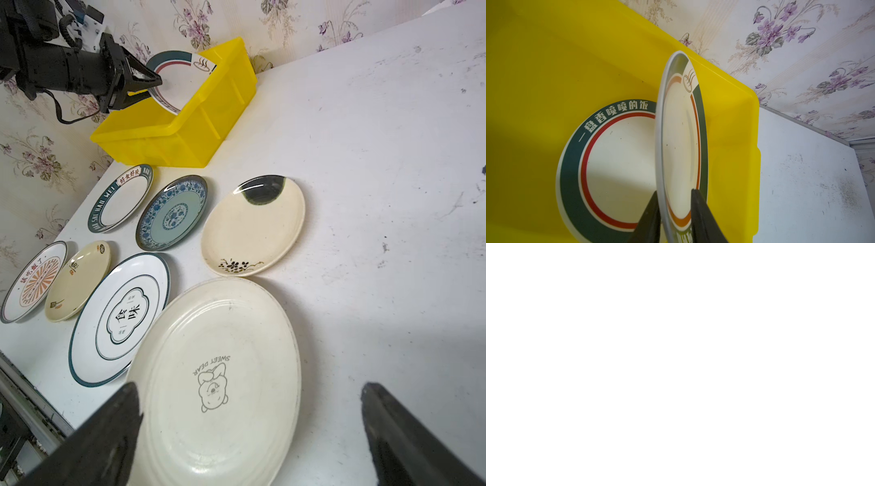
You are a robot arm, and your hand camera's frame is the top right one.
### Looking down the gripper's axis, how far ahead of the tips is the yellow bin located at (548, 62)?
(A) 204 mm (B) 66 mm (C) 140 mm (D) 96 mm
C

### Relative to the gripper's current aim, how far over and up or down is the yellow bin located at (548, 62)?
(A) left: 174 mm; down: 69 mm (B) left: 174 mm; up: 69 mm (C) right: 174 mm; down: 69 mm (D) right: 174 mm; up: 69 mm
B

